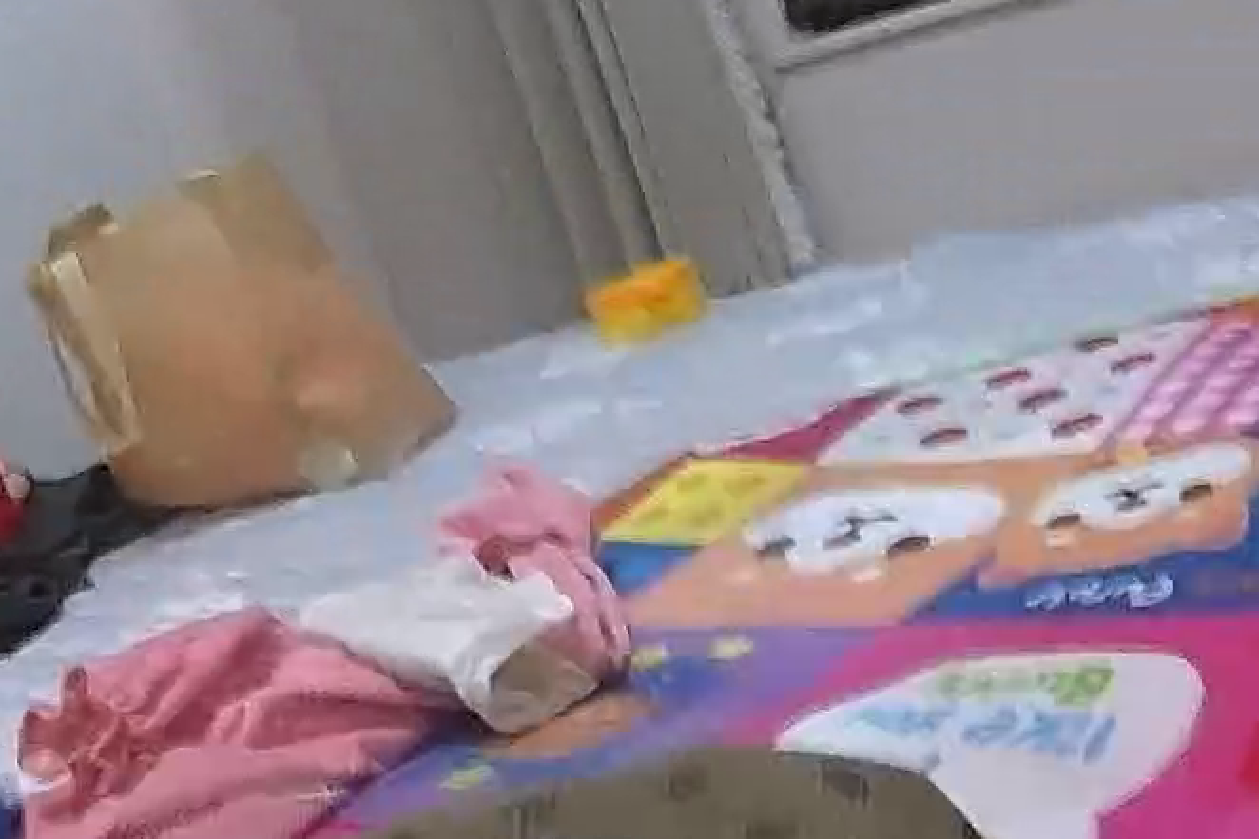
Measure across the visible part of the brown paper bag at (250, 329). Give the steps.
Real span ≈ 28.8 cm
Opposite edges: (96, 432), (340, 270)
Apparent span = √((340 − 96)² + (432 − 270)²) = 293 px
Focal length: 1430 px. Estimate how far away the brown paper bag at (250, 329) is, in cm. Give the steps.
Depth = focal length × real span ÷ apparent span = 1430 × 28.8 ÷ 293 = 140.6 cm
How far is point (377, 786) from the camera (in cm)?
60.6
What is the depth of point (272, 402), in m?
1.306
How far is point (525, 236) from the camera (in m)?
2.622
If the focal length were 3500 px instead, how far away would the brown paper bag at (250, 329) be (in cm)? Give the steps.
Depth = focal length × real span ÷ apparent span = 3500 × 28.8 ÷ 293 = 344.0 cm
